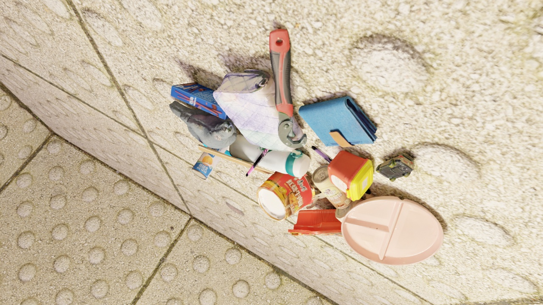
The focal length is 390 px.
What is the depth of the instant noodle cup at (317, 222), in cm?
112.9
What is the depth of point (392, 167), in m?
0.733
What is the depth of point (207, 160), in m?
1.127
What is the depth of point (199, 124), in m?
0.946
